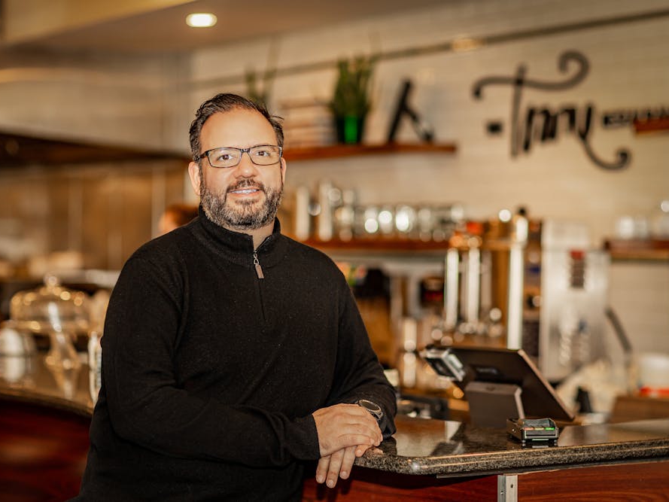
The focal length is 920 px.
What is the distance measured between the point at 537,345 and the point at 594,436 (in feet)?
7.75

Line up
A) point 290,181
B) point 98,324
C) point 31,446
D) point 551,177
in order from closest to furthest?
point 31,446
point 98,324
point 551,177
point 290,181

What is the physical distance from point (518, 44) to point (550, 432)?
372 cm

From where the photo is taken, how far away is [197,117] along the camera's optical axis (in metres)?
2.26

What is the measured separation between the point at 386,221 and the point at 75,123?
246 cm

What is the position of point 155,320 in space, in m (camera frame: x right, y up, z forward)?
(-0.39, -0.15, 2.00)

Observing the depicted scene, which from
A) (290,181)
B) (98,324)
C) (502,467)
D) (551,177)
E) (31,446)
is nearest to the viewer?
(502,467)

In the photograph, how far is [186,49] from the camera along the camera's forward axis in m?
7.08

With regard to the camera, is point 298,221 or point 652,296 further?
point 298,221

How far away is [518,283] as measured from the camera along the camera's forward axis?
4642mm

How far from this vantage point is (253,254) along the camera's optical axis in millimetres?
2230

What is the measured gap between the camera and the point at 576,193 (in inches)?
206

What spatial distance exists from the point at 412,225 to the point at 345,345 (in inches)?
131

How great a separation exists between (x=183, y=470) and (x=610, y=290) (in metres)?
3.56

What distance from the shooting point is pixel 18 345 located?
434cm

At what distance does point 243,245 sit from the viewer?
2.21 m

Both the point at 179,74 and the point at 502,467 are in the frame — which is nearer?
the point at 502,467

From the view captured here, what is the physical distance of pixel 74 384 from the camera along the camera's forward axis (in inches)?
139

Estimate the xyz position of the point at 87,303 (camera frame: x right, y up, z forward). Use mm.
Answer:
(-1182, -252, 4438)

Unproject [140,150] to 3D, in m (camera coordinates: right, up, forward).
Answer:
(-1.48, 0.77, 7.05)

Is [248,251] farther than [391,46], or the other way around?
[391,46]

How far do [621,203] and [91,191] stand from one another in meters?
4.28

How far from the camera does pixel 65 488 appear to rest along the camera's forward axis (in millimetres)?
3376
